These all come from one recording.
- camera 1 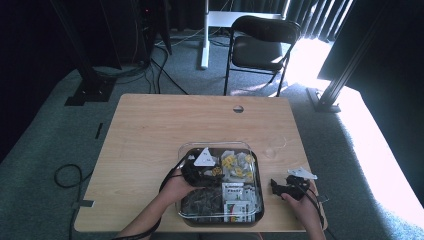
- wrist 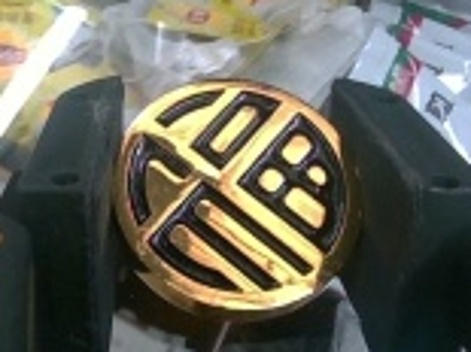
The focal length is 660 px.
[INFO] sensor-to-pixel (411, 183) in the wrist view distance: 0.079 meters
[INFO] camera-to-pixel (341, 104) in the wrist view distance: 0.102 meters
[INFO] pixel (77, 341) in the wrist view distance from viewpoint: 0.080 meters
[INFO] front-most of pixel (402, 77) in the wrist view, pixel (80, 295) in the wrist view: pixel (80, 295) in the wrist view
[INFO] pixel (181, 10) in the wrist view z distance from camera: 0.186 meters
